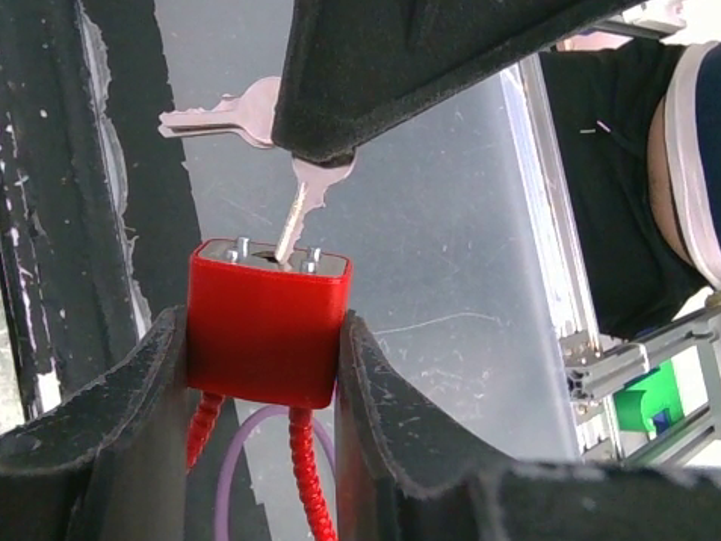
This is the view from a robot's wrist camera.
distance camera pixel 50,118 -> 15 in
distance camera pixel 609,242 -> 36 in
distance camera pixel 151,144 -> 16 in
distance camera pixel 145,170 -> 16 in
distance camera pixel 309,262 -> 5 in
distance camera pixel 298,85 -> 5 in
